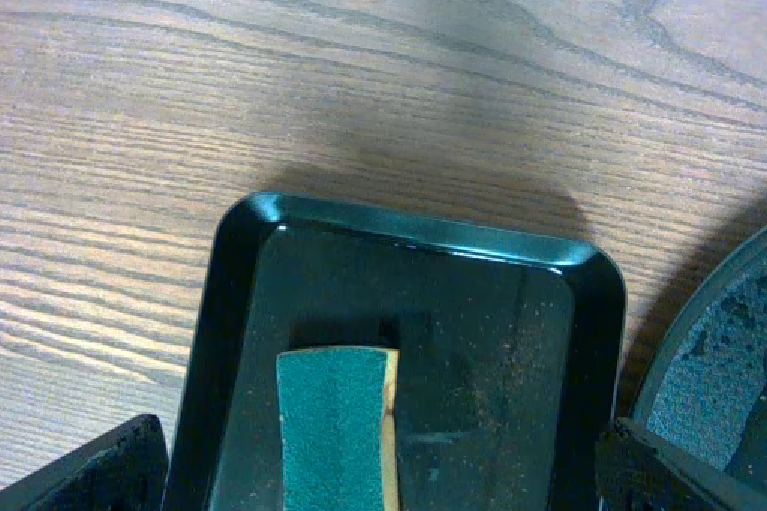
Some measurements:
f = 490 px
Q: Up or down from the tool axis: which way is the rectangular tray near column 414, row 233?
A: down
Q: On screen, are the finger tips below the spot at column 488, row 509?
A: no
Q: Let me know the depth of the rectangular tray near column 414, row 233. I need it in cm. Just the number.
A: 24.9
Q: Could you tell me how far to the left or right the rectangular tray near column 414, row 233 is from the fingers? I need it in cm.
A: right 1.7
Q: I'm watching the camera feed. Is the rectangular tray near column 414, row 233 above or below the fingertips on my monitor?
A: above
